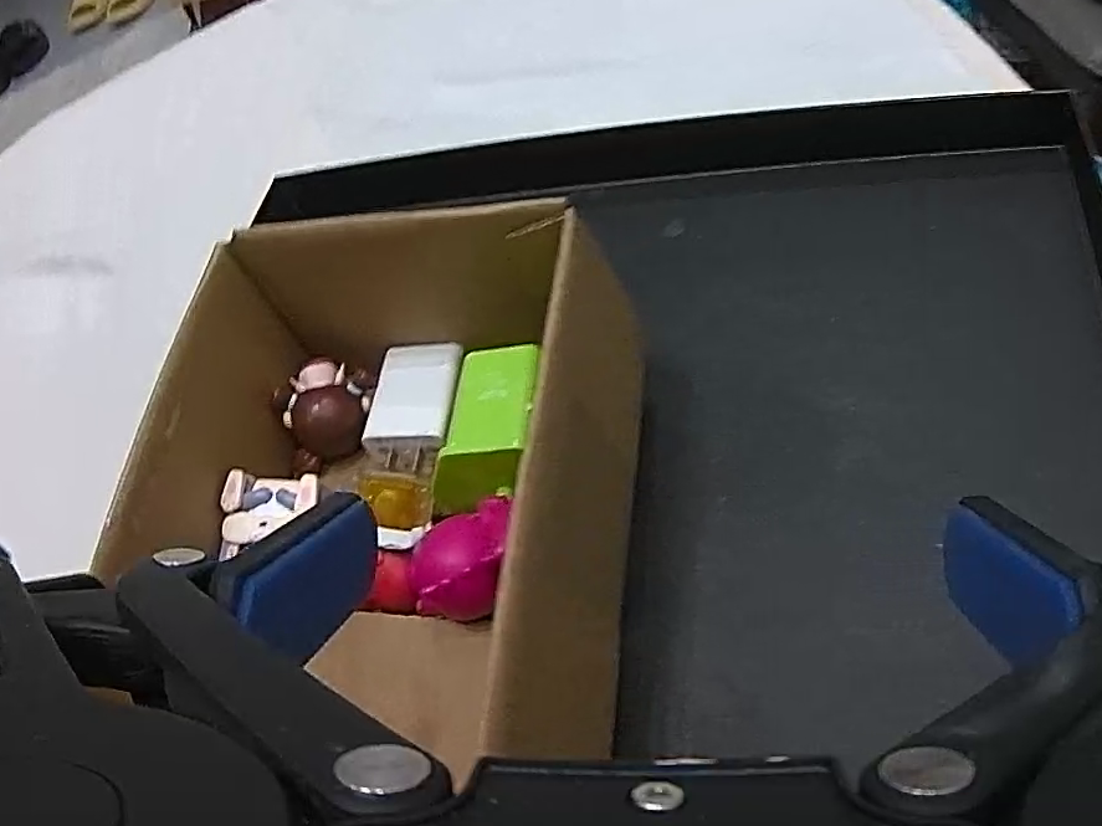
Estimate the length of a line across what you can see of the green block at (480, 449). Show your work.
Physical span ≈ 5.9 cm
Opposite edges: (468, 509), (503, 348)
Apparent span = sqrt((503 - 468)^2 + (509 - 348)^2) = 165 px
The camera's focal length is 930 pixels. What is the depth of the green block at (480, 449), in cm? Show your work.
Distance from the camera = focal length * physical span / apparent span = 930 * 5.9 / 165 = 33.3 cm
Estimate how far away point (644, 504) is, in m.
0.34
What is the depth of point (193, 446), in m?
0.31
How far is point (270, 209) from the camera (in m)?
0.47
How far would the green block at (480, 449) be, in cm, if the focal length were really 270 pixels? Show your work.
Distance from the camera = focal length * physical span / apparent span = 270 * 5.9 / 165 = 9.7 cm
